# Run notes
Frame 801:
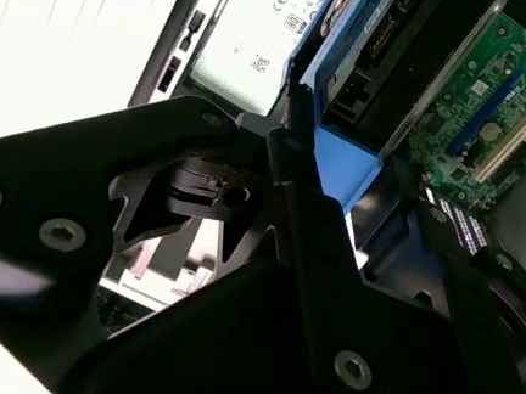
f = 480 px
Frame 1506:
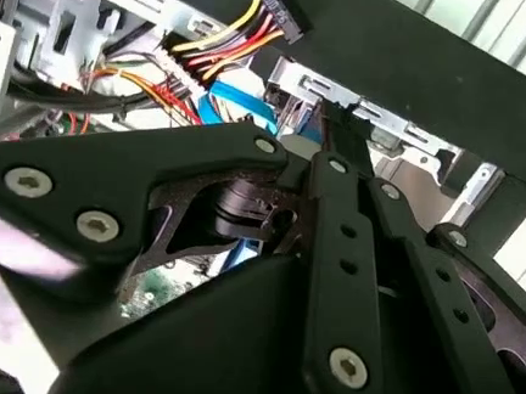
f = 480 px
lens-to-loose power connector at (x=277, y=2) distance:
15.5 cm
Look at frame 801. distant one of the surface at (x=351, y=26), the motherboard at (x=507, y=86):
the motherboard at (x=507, y=86)
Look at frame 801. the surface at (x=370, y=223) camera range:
13.3 cm
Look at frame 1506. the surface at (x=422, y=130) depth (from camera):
19.0 cm
